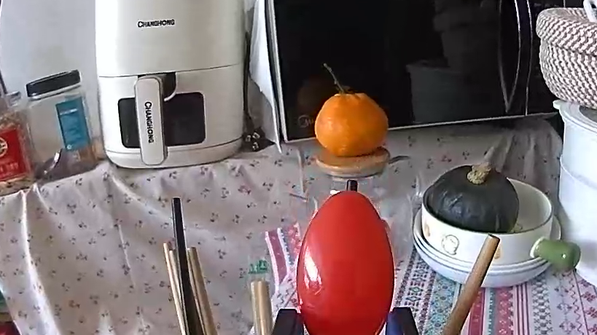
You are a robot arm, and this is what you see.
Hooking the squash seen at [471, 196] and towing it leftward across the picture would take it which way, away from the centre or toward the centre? toward the centre
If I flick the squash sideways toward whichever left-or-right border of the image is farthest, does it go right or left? left
